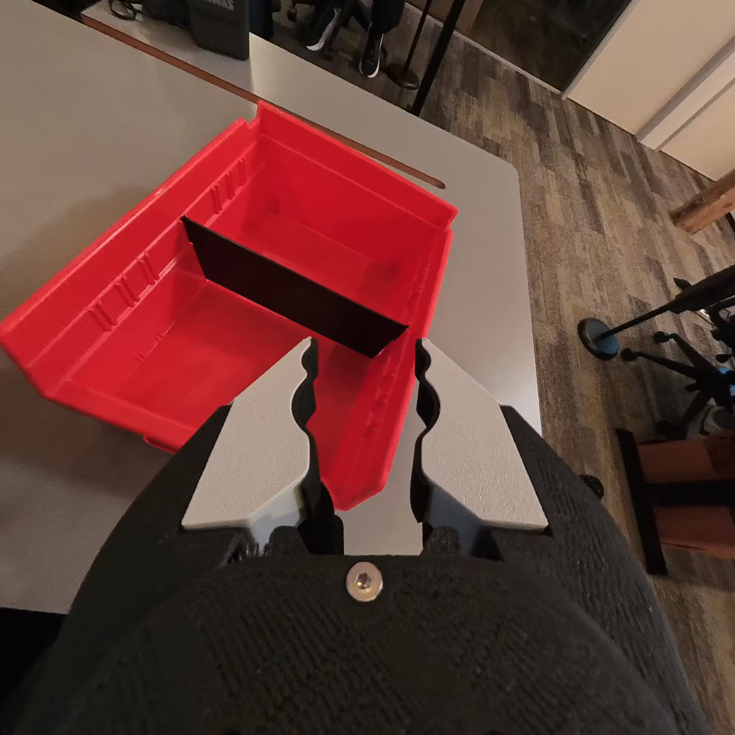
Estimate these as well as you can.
Roughly how far is the black divider at pixel (294, 290) from the grey table at pixel (79, 131) in the actual scene?
(A) 22.5 inches (B) 12.4 inches (C) 3.7 inches (D) 6.8 inches
(B)

depth of pixel (612, 483)
(A) 92.1 inches (B) 299.0 inches (C) 165.9 inches (D) 51.1 inches
(D)

Quick one: depth of the grey table at pixel (79, 131)?
(A) 13.0 inches (B) 27.1 inches
(A)

What's the range from the camera to pixel (165, 94)?
(A) 31.1 inches (B) 15.4 inches (C) 62.7 inches (D) 7.7 inches
(B)

What's the camera's distance to the red bin at pixel (131, 278)?
(A) 8.3 inches (B) 1.1 inches (C) 4.3 inches (D) 2.2 inches
(A)

Please tell me the depth of the black divider at pixel (294, 290) as seen from the camera.
(A) 10.4 inches (B) 14.7 inches (C) 7.4 inches
(A)

I want to know how far pixel (612, 140) is from the camera.
(A) 117.1 inches (B) 187.5 inches
(A)

